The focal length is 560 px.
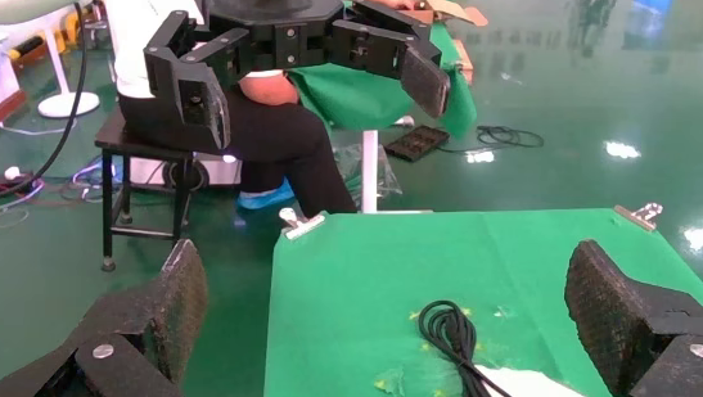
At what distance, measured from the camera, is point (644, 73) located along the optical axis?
3267 mm

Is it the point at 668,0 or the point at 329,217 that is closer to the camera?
the point at 329,217

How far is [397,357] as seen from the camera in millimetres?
635

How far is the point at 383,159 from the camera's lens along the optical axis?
252.0 cm

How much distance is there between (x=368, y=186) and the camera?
6.757 feet

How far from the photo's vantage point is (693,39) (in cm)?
363.8

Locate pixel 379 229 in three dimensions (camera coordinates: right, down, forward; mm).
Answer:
(44, 48, 863)

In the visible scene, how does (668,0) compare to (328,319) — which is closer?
(328,319)

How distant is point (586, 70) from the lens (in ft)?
10.89

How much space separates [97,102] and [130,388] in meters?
3.29

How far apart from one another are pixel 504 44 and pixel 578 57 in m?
0.47

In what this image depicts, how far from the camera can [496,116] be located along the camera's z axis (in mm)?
2853

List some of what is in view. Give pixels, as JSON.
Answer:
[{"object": "power cord", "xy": [468, 369]}]

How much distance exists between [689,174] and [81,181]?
2.57 meters

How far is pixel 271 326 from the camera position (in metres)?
0.68

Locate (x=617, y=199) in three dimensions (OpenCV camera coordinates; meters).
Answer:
(1.042, 0.006, 2.197)

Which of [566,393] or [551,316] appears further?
[551,316]

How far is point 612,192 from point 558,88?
1.06 m
